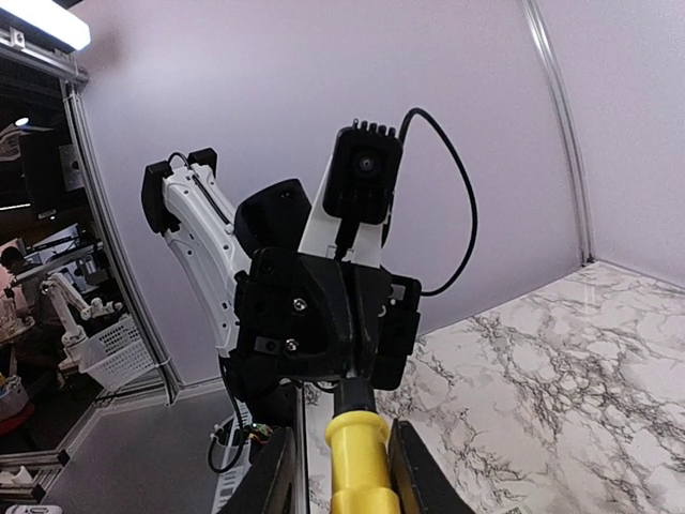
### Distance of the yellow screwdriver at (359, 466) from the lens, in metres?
Relative to the camera, the yellow screwdriver at (359, 466) sits at a depth of 0.082 metres.

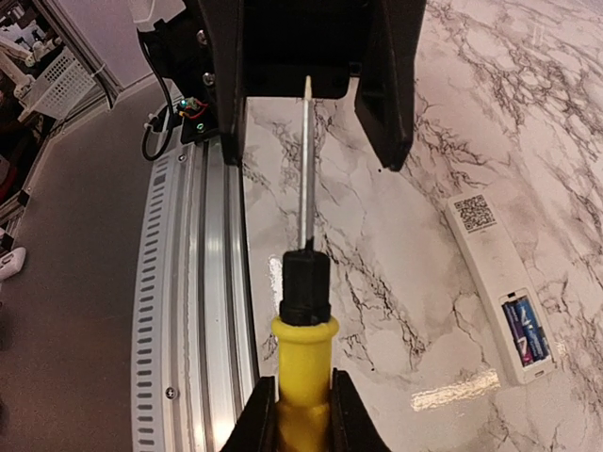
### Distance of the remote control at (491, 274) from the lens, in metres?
Relative to the camera, the remote control at (491, 274) sits at a depth of 0.194 metres.

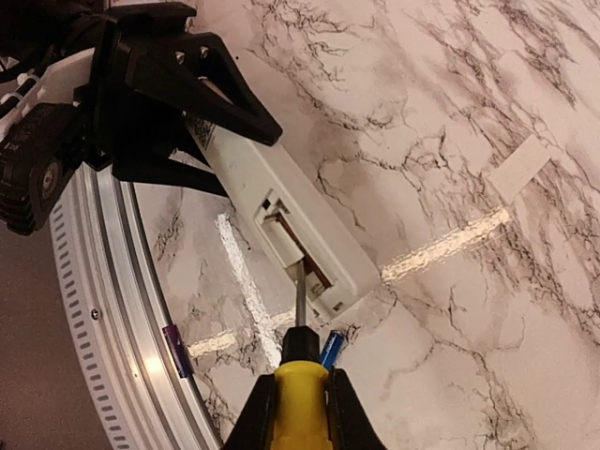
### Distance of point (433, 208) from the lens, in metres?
Relative to the camera, point (433, 208) sits at a depth of 0.208 metres.

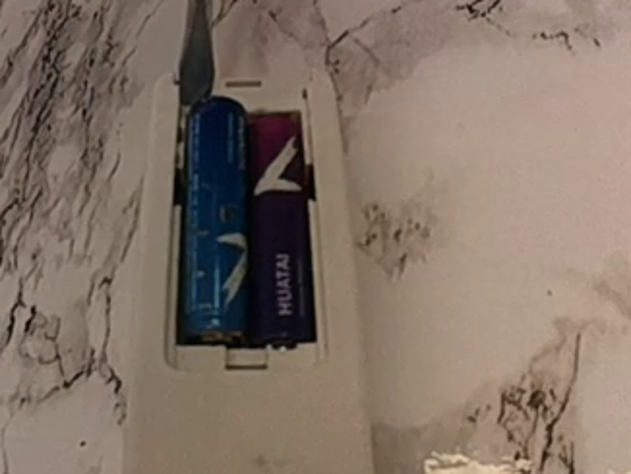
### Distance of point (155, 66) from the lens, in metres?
Relative to the camera, point (155, 66) sits at a depth of 0.170 metres.

